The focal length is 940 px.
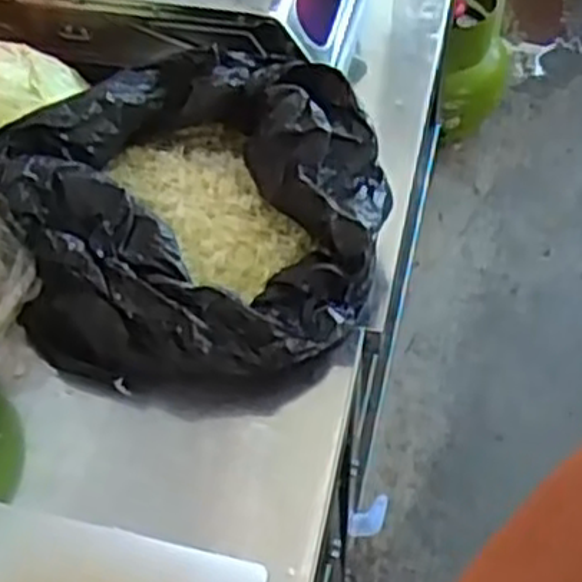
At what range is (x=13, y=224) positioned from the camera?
0.711 m

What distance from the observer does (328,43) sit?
875mm

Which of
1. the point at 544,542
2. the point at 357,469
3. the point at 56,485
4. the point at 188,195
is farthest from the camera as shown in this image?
the point at 357,469

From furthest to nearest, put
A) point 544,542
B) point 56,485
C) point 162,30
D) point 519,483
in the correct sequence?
point 519,483 → point 162,30 → point 56,485 → point 544,542

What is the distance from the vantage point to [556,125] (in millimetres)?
1931

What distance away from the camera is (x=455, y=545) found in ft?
4.742

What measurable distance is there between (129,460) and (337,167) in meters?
0.271

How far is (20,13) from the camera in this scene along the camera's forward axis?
34.73 inches

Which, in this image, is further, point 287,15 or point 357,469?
point 357,469

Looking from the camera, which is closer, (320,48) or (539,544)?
(539,544)

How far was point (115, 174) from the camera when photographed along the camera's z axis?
2.554ft

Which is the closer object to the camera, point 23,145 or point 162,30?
point 23,145

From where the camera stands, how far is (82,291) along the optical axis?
696 millimetres

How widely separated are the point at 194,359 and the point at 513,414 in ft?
3.184

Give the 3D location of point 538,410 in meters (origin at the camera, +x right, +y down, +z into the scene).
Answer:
(0.399, 0.191, 1.565)

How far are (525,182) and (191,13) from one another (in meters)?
1.135

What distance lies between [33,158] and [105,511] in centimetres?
26.5

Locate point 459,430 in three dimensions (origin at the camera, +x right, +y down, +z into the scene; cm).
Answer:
(26.6, 21.8, 152.9)

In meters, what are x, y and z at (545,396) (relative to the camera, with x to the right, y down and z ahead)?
(0.416, 0.170, 1.583)

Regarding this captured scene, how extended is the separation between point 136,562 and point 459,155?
137.8 cm

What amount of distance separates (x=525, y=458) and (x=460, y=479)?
115 millimetres

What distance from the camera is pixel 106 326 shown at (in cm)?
69.3

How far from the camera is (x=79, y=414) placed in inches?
28.25
